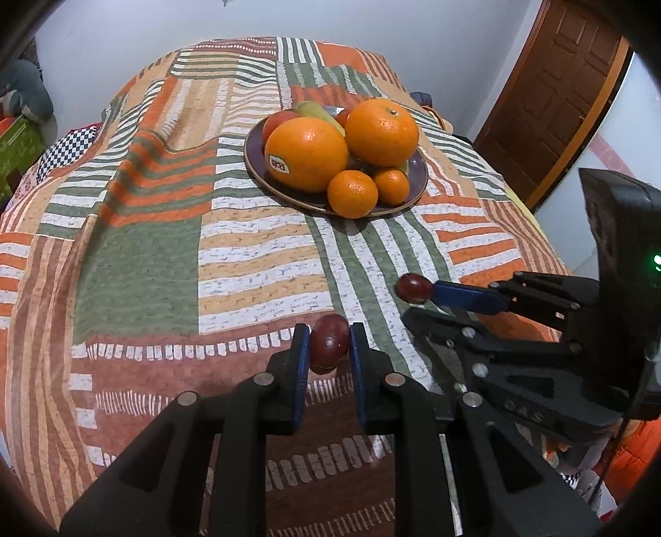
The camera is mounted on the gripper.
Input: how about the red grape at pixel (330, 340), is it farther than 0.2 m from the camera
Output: no
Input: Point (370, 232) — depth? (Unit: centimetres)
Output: 20.2 cm
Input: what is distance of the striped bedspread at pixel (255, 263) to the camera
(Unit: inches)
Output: 6.6 in
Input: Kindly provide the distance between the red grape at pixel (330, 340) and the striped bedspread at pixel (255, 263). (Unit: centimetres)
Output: 8.4 cm
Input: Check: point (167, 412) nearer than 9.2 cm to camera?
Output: yes
